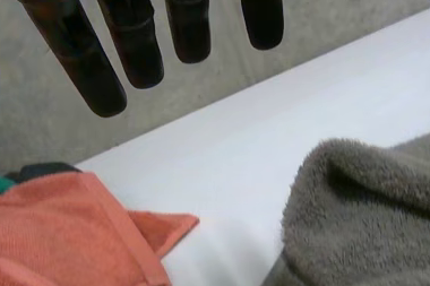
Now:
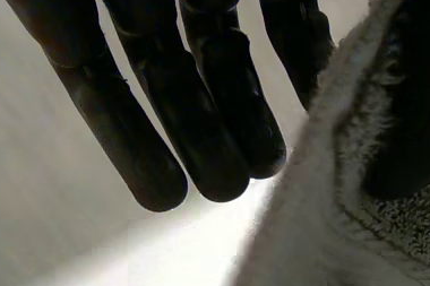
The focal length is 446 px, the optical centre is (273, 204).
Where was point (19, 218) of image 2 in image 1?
[57, 88]
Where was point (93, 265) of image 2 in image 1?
[119, 141]
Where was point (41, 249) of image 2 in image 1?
[74, 120]
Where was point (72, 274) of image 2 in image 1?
[101, 147]
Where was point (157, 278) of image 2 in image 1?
[175, 147]
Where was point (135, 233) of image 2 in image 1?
[158, 116]
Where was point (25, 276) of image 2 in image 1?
[60, 143]
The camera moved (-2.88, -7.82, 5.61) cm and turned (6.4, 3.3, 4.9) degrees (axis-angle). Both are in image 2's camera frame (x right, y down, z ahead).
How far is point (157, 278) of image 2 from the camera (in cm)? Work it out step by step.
In image 1: (175, 147)
Lens distortion: small
Without the rotation = (175, 147) rotated by (-6.4, -3.3, -4.9) degrees = (146, 206)
Disparity in y = 206 - 278 = -72 px
Pixels from centre = 206 - 204 = 2 px
Depth = (focal length × move down - pixels from centre × move ahead) / disparity = (446 × (-7.82) - 2 × 5.61) / (-72) = (-3487.72 - 11.22) / (-72) = -3498.94 / (-72) = 48.6 cm
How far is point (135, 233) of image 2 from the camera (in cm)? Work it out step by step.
In image 1: (158, 116)
Lens distortion: small
Without the rotation = (158, 116) rotated by (-6.4, -3.3, -4.9) degrees = (127, 177)
Disparity in y = 177 - 233 = -56 px
Pixels from centre = 177 - 204 = -27 px
Depth = (focal length × move down - pixels from centre × move ahead) / disparity = (446 × (-7.82) - (-27) × 5.61) / (-56) = (-3487.72 - (-151.47)) / (-56) = -3336.25 / (-56) = 59.6 cm
